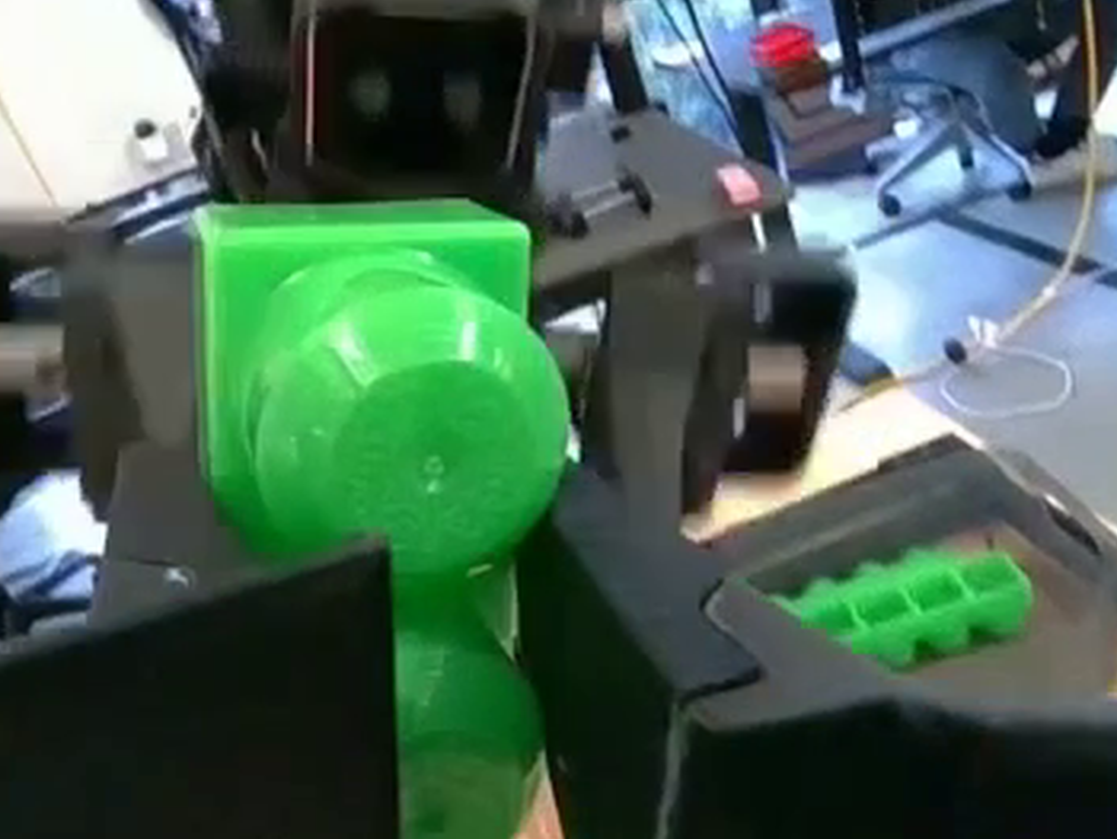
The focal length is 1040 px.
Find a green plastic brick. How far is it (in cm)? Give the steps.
Location: (920, 607)
Endpoints: (896, 562), (925, 660)
Size in pixels = √((925 - 896)² + (660 - 562)²) = 102 px
Physical size ≈ 6.0 cm
Depth = focal length × physical size / size in pixels = 1040 × 6.0 / 102 = 61.2 cm
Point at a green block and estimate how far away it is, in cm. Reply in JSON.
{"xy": [381, 384], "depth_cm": 8.1}
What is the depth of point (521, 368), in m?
0.085
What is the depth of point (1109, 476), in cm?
189.3
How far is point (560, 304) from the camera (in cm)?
102.4
